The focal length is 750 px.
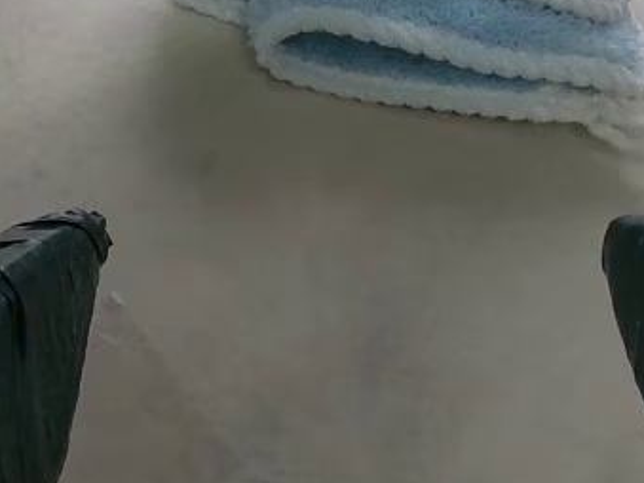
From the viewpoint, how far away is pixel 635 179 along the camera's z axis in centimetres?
20.8

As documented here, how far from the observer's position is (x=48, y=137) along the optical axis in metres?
0.177

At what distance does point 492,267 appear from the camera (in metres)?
0.176

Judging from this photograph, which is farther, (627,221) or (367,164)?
(367,164)

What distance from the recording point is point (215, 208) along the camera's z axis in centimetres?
17.3

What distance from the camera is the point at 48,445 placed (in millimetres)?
80

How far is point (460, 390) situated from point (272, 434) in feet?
0.127

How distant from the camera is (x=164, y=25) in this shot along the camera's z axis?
213 millimetres

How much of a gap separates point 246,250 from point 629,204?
0.343 feet

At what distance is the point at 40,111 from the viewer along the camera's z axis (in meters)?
0.182

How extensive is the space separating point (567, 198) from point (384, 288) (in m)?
0.063

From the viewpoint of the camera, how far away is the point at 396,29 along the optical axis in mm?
205

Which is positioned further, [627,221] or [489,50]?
[489,50]

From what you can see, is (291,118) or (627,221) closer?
(627,221)

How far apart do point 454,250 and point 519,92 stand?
0.215 ft

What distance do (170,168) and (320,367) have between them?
0.202ft

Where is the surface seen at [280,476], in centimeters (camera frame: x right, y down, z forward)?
(-0.8, 4.1, 13.7)

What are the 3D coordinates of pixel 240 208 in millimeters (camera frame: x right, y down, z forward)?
(-19, -8, 174)

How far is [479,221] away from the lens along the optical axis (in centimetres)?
18.6

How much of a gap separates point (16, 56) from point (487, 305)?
13.5 centimetres

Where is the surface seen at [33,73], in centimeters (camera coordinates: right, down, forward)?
(-7.6, -4.4, 19.0)
